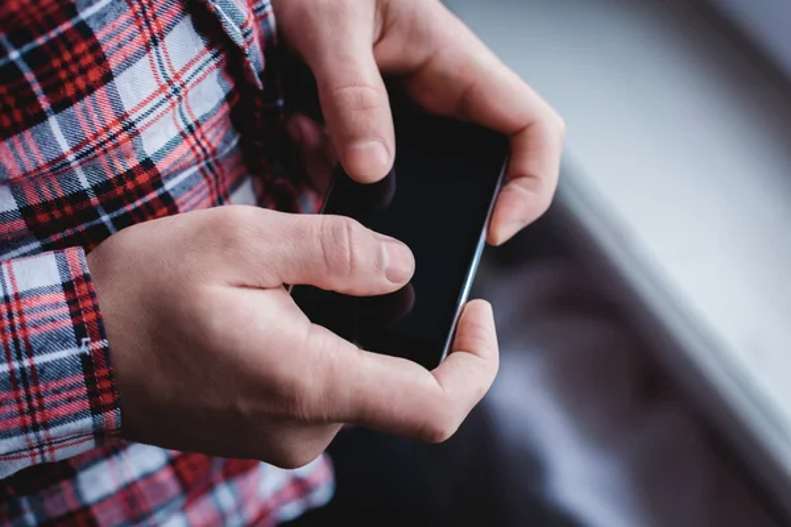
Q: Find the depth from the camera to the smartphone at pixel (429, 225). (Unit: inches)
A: around 13.0 inches
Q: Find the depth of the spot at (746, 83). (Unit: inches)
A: around 17.4 inches
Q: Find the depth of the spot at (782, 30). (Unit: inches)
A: around 16.5 inches
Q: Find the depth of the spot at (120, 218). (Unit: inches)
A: around 11.5 inches
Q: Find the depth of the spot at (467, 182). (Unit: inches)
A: around 13.3 inches
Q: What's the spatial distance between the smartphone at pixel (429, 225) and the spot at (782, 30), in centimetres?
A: around 19.4 centimetres
